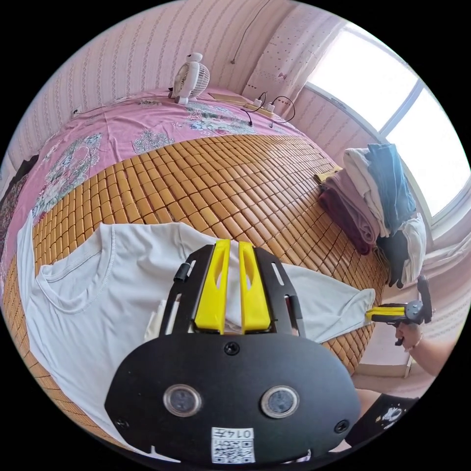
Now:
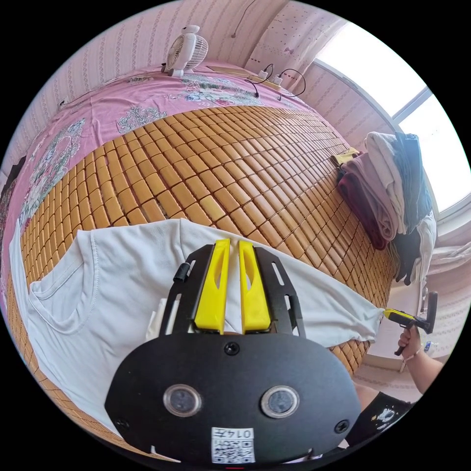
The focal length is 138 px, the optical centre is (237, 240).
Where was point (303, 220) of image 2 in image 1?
[284, 228]
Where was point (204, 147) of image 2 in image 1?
[205, 170]
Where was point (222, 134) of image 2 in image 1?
[219, 160]
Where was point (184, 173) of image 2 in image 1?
[189, 190]
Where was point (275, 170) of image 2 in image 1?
[261, 189]
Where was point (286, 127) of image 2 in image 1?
[274, 152]
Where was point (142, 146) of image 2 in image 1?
[155, 167]
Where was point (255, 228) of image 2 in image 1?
[242, 231]
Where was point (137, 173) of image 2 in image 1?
[152, 187]
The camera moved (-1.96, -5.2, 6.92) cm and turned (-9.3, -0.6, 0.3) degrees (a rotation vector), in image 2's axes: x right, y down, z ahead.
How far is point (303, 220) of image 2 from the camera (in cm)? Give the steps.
Match in image 1: (284, 228)
Lens distortion: too large to triangulate
Depth ~ 31.7 cm
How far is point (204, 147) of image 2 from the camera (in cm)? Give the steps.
Match in image 1: (205, 170)
Lens distortion: too large to triangulate
Depth ~ 28.7 cm
